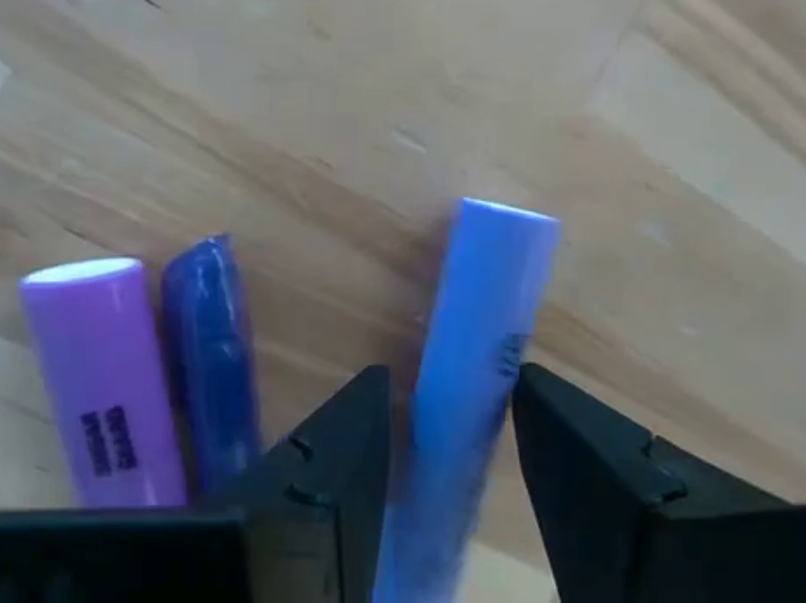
Question: What's the hand-relative offset to the purple marker at (84, 298)?
Answer: Left 6 cm, then up 2 cm, then back 2 cm.

